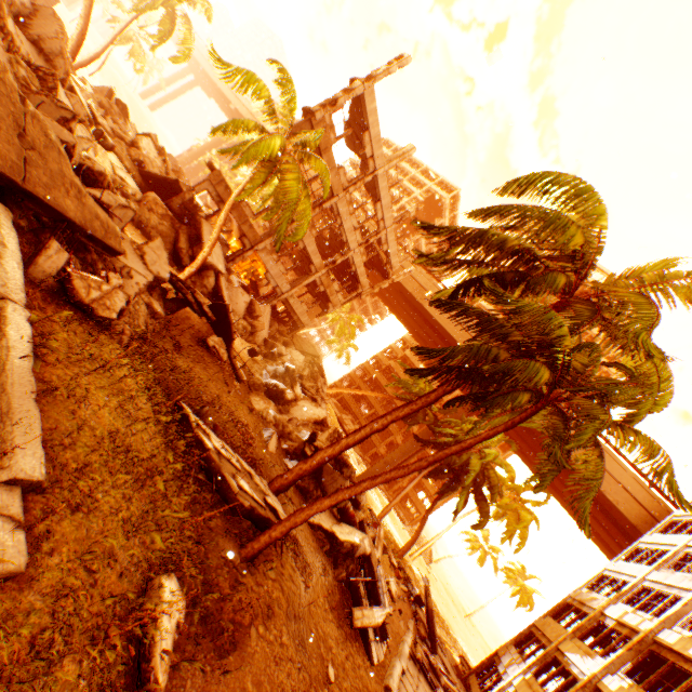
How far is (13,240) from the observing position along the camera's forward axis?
5277 millimetres

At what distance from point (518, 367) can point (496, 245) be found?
4.47 meters

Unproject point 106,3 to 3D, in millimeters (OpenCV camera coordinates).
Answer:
(-35431, -50628, 51188)

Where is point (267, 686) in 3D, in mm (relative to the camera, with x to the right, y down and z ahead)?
(-1300, 5640, 5738)

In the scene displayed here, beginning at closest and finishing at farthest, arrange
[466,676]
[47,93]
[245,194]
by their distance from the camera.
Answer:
[47,93], [245,194], [466,676]

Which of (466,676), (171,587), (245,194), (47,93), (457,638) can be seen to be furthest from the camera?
(457,638)

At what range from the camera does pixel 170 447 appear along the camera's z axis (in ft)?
22.1

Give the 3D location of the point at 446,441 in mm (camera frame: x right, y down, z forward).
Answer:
(8279, 7921, 28641)

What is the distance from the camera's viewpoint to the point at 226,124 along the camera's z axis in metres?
12.5

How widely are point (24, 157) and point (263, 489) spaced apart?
8368 millimetres

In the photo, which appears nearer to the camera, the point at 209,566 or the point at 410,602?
the point at 209,566

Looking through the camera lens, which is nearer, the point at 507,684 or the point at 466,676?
the point at 507,684

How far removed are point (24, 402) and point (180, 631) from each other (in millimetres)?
3523

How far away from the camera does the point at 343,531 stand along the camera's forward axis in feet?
40.2

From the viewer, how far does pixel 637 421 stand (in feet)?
26.3

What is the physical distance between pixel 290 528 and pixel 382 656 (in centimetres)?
793

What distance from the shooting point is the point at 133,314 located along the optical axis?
30.9 feet

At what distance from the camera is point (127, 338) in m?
7.28

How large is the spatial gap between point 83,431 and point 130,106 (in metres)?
83.9

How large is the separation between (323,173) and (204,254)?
19.1 feet

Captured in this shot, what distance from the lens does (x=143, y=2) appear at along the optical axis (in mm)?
22031

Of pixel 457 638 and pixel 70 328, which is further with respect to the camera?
pixel 457 638

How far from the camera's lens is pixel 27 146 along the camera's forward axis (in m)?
5.96
